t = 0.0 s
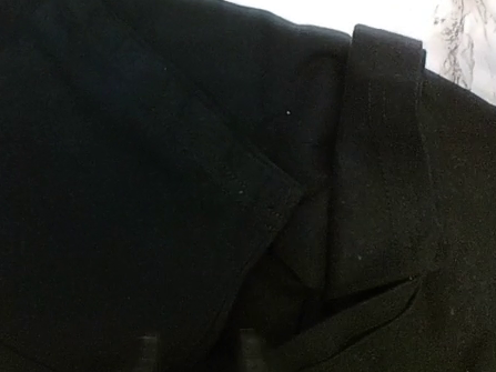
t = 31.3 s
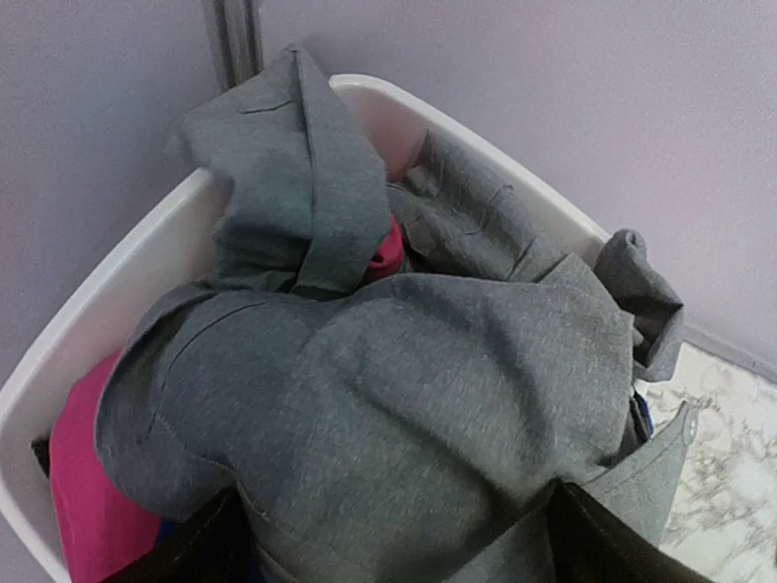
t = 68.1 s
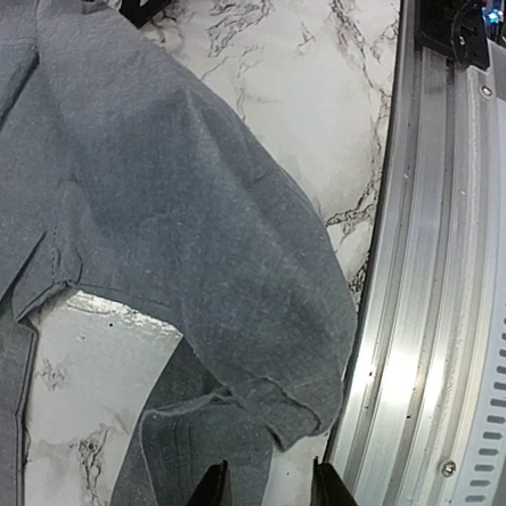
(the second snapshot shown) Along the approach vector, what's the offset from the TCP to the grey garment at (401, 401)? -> I'd say 1.1 cm.
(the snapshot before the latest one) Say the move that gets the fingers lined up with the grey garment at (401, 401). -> Shift 0.0 cm to the right and 2.8 cm up.
